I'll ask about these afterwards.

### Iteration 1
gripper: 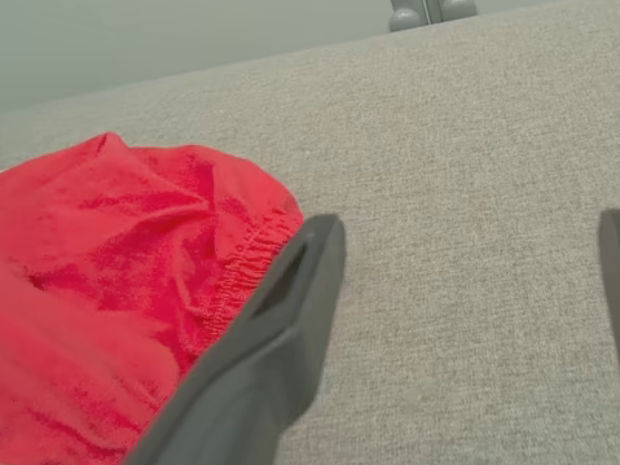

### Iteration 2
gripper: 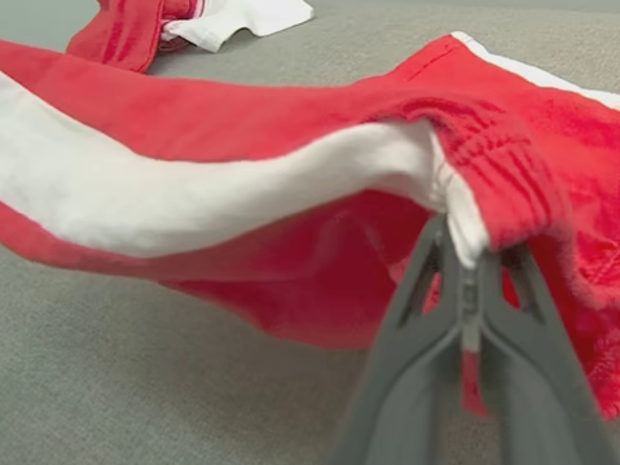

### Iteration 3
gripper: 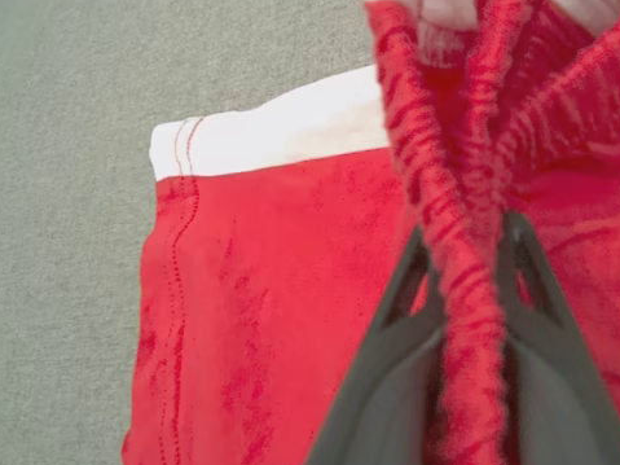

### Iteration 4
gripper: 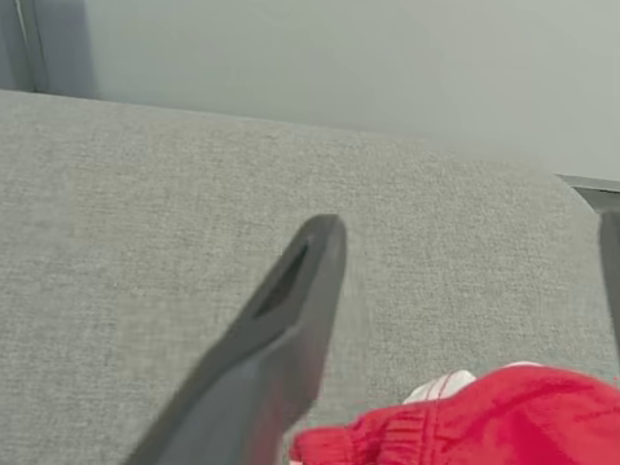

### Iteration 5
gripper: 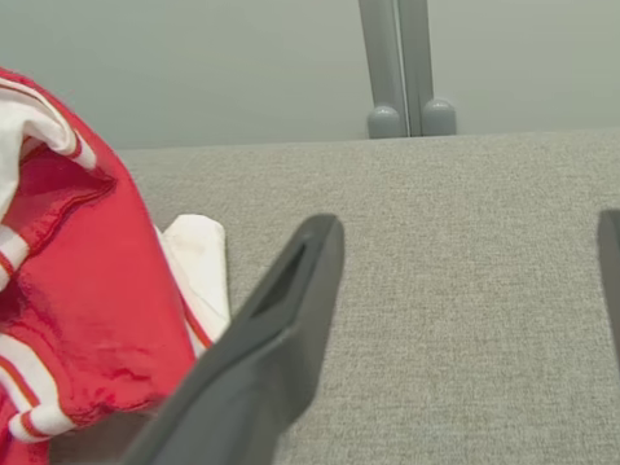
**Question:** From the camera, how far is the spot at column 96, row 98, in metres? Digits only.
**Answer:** 0.760

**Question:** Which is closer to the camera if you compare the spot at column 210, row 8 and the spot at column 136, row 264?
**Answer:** spot at column 136, row 264

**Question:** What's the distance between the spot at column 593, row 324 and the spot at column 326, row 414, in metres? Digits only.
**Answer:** 0.114

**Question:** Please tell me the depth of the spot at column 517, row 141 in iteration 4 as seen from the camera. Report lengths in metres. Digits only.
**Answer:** 0.686

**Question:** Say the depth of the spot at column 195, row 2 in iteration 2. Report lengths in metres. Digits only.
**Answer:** 0.596

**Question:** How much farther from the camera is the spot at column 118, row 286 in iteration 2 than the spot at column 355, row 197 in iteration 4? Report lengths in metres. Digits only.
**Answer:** 0.062

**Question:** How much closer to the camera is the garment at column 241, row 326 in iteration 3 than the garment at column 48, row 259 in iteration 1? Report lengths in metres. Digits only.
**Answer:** 0.053

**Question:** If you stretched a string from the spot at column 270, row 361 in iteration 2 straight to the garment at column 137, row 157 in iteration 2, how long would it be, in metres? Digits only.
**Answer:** 0.131

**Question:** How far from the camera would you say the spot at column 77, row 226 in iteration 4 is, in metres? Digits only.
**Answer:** 0.262

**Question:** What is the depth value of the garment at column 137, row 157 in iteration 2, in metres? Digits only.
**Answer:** 0.184

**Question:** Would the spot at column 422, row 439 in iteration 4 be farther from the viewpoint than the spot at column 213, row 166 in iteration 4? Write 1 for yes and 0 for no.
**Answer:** 0

